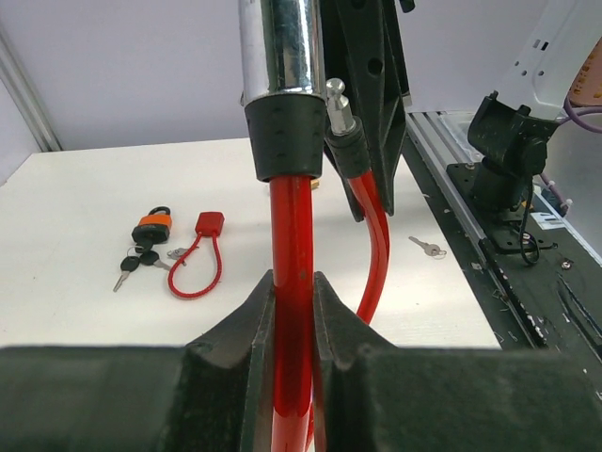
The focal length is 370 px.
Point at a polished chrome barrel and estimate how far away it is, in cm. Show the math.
Location: (280, 33)
Endpoints: (242, 52), (321, 49)
Apparent size = sqrt((321 - 242)^2 + (52 - 49)^2) = 79 px
Actual size ≈ 2.2 cm
Depth = focal length * actual size / apparent size = 370 * 2.2 / 79 = 10.3 cm
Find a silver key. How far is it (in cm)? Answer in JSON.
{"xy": [431, 250], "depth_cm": 46.3}
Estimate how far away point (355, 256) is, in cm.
46.2
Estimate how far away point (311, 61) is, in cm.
9.7
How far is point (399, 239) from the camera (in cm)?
48.2
